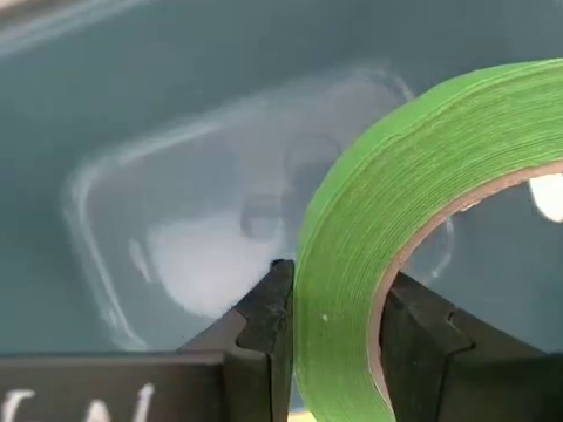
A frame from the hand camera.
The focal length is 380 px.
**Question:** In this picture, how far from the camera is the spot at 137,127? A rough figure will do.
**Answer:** around 0.24 meters

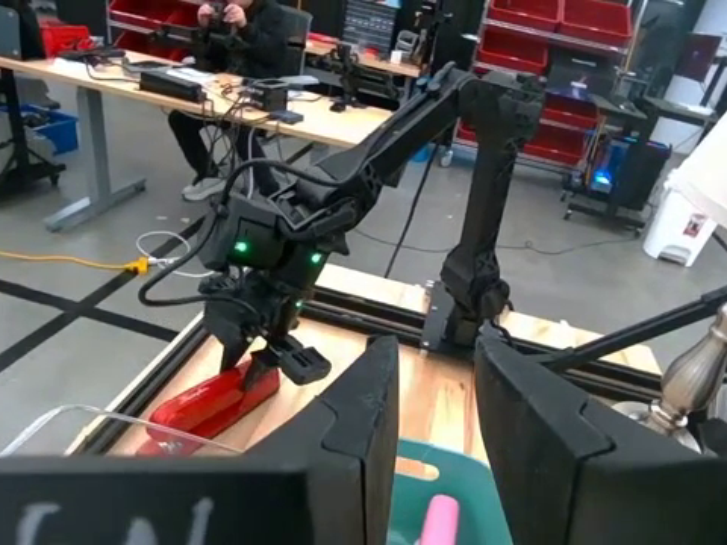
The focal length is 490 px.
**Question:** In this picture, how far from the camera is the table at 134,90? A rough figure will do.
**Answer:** around 2.15 meters

